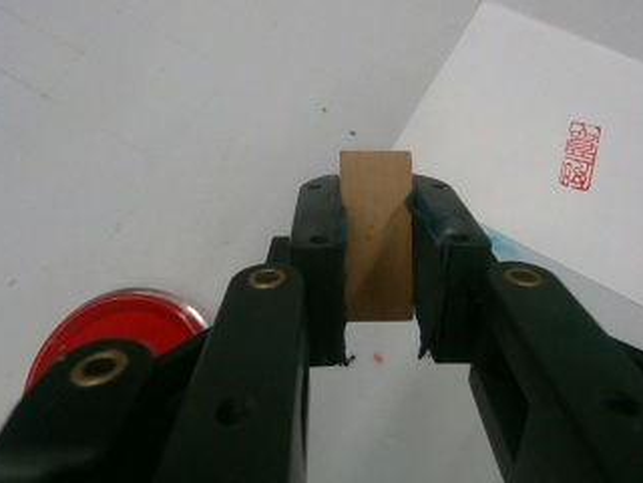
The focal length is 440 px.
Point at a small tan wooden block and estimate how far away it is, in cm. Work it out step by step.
Position in the image: (374, 170)
Endpoints: (375, 151), (377, 318)
Size in pixels = √((377 − 375)² + (318 − 151)²) = 167 px
Physical size ≈ 4.0 cm
Depth = focal length × physical size ÷ size in pixels = 440 × 4.0 ÷ 167 = 10.5 cm
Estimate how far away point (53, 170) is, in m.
0.211
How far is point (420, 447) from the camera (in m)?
0.165
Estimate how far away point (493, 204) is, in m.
0.188
